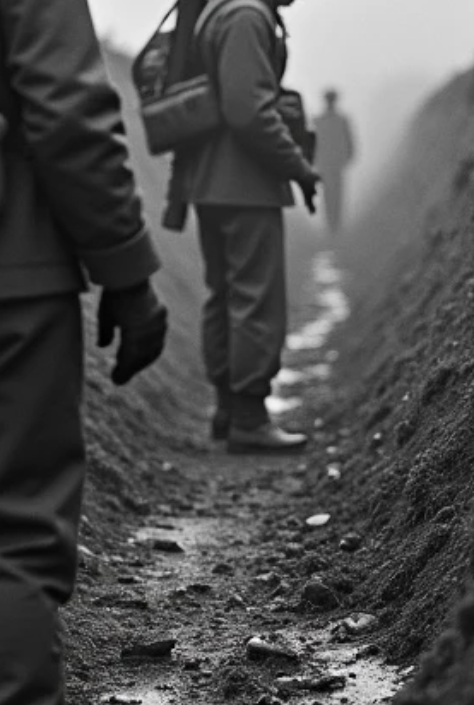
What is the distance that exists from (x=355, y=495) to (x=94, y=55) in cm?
448

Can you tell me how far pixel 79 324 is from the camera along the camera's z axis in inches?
169

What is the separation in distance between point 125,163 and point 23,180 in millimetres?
244

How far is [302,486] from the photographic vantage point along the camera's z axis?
9.44m

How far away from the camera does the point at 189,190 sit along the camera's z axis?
10.8 meters

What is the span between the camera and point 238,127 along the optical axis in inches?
409

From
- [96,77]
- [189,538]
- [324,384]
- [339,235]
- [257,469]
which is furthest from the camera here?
[339,235]

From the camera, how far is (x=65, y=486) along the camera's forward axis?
4.15 m

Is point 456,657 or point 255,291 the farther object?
point 255,291

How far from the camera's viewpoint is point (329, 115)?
32.0m

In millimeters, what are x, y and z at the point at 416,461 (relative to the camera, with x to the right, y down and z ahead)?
(718, 432, 7282)

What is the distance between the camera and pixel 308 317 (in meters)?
20.0

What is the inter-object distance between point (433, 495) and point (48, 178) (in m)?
3.06

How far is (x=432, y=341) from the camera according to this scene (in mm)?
9740

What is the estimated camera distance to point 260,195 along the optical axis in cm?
1065

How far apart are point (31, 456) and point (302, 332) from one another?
14.3 meters

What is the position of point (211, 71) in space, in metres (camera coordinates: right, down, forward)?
(-0.15, -1.66, 10.50)

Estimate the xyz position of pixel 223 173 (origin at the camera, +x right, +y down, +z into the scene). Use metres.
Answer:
(-0.08, -1.06, 10.61)

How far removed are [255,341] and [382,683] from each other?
5.28 m

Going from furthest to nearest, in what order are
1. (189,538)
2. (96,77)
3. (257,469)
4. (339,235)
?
(339,235) > (257,469) > (189,538) > (96,77)

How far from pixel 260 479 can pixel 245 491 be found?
0.33m

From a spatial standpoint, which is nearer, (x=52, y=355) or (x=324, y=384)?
(x=52, y=355)

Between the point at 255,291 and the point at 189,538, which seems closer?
the point at 189,538
